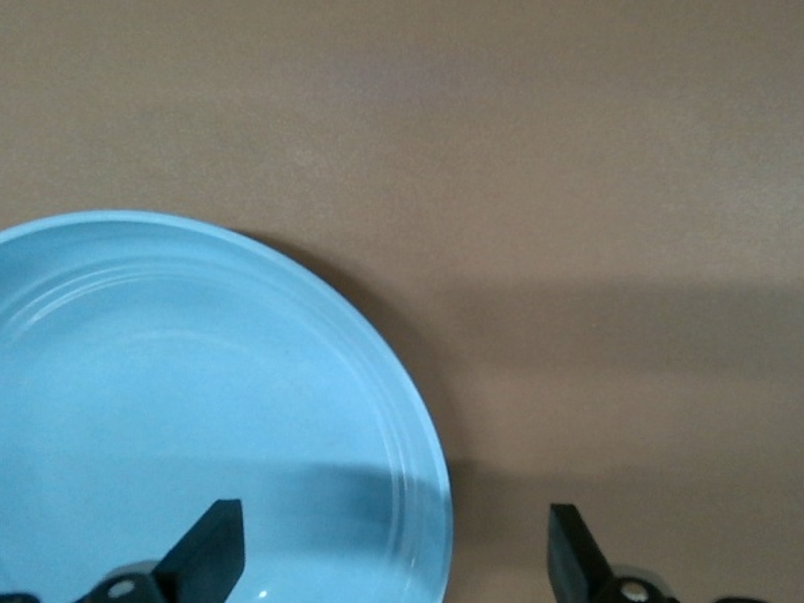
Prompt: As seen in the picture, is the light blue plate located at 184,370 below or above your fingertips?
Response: above

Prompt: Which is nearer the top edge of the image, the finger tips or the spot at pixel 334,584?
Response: the finger tips

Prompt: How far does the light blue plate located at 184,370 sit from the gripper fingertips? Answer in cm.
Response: ~9.0 centimetres

